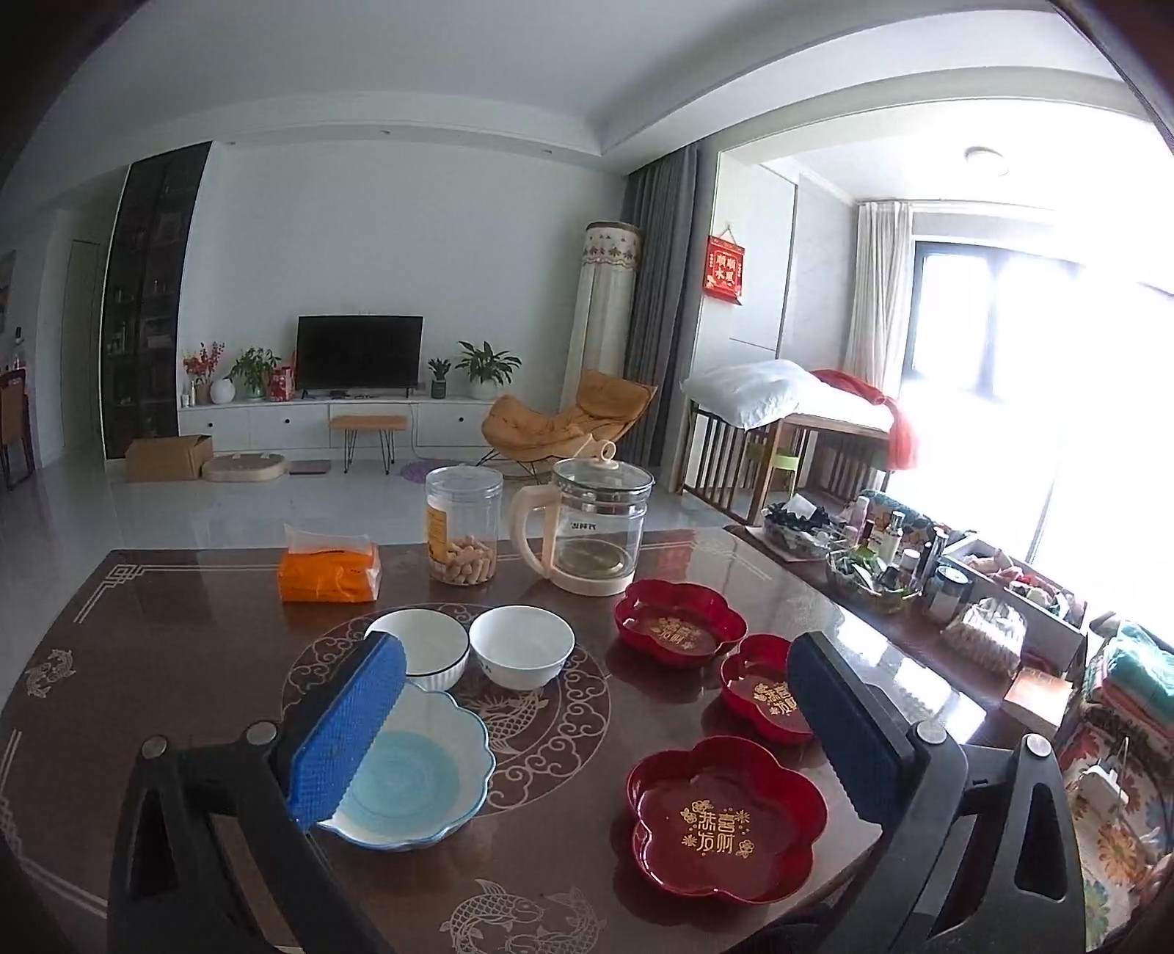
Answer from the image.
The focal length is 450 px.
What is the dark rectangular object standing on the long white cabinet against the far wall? It is a flat-screen television.
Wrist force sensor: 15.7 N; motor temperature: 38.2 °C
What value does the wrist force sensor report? 15.7 N
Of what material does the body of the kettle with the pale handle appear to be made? Clear glass
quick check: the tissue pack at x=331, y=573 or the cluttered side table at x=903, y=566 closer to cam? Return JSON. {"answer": "tissue pack"}
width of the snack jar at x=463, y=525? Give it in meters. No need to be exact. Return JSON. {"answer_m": 0.11}
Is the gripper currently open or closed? The gripper is open.
